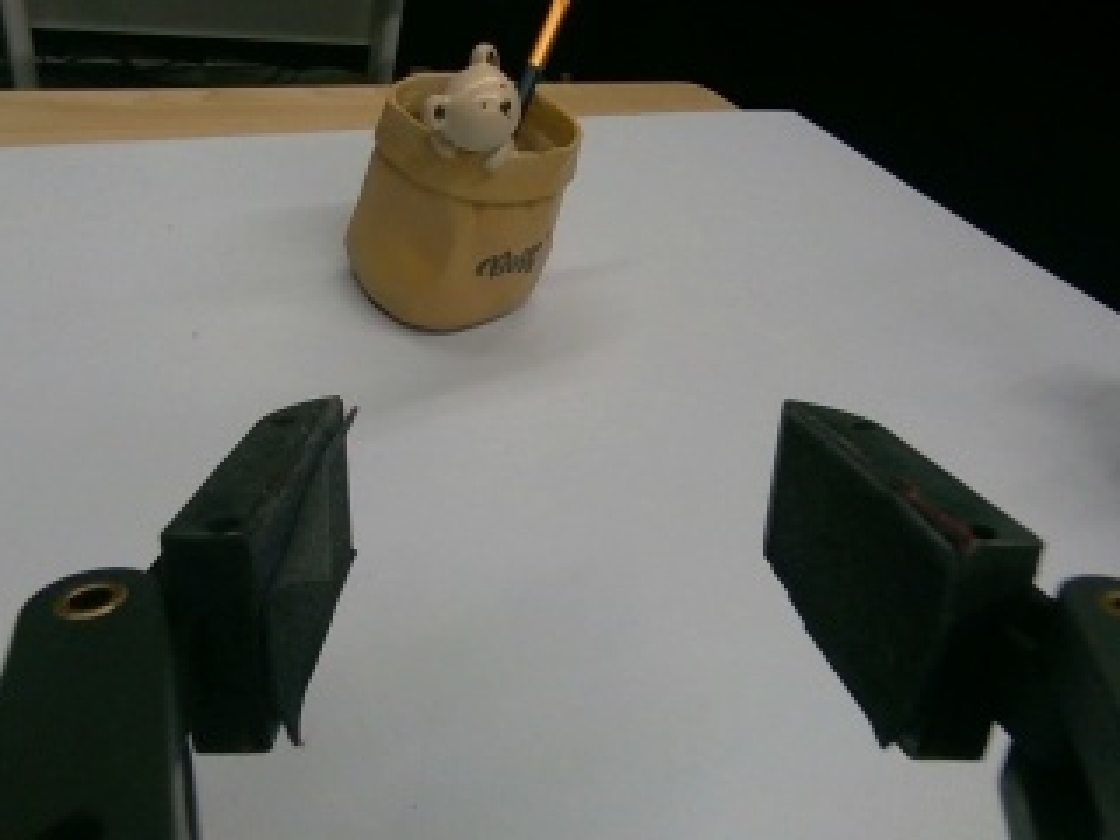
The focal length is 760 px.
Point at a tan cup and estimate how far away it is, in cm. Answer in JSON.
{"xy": [453, 218], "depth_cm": 27.5}
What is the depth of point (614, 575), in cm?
24.2
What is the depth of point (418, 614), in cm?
21.5
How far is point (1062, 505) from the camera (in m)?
0.329
